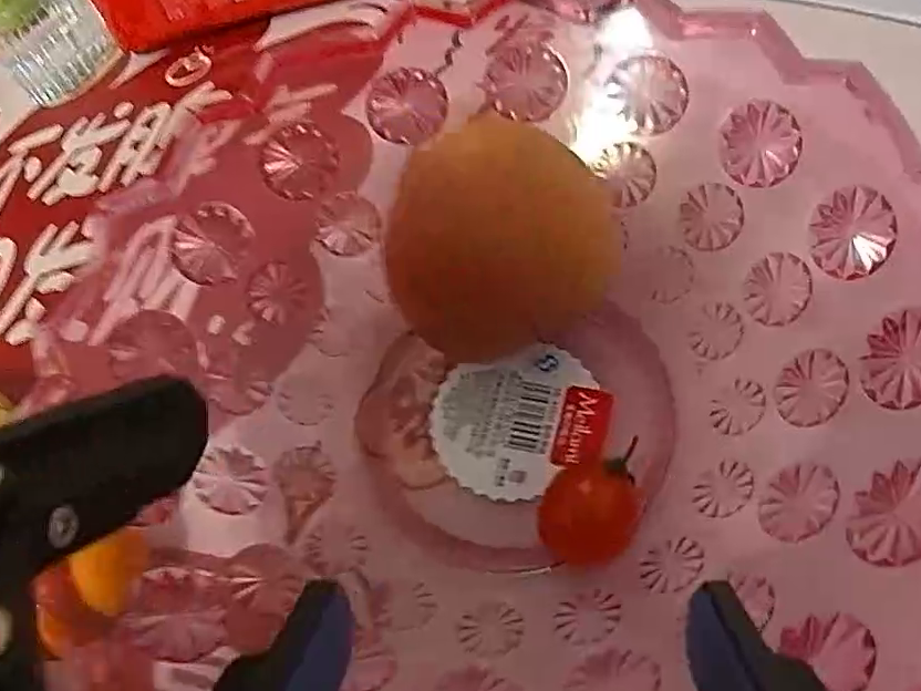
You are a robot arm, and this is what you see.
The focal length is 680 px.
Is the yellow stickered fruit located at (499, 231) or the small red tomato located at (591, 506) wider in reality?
The yellow stickered fruit.
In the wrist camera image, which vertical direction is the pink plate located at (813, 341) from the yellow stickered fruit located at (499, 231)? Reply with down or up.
Down.
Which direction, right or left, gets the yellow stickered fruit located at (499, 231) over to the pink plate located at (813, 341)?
Right.
